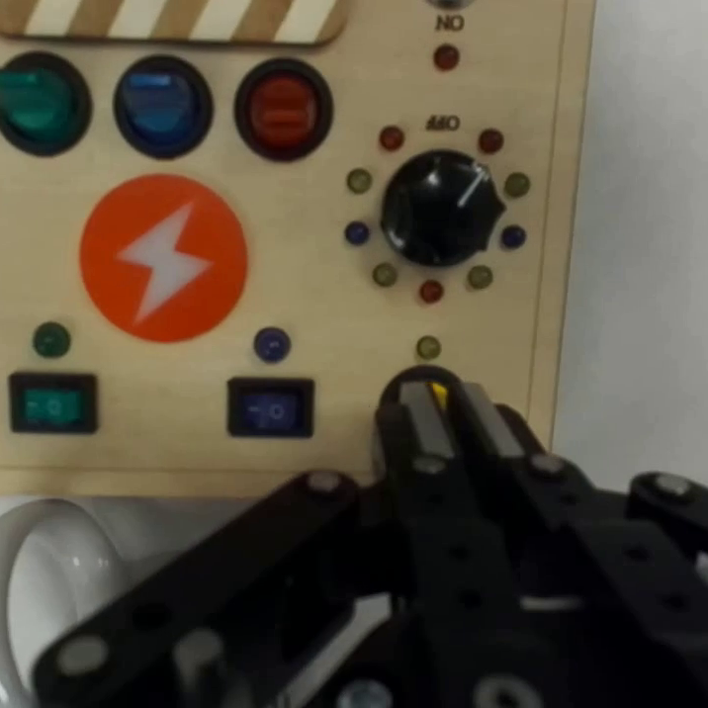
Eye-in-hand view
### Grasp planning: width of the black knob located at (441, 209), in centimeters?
2.6 cm

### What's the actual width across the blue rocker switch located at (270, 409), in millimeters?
21 mm

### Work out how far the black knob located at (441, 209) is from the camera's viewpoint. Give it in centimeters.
15.6 cm

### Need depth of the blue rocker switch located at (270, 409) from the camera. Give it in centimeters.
18.0 cm

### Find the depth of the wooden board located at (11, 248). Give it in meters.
0.172 m

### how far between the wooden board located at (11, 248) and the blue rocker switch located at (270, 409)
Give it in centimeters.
7.3 cm

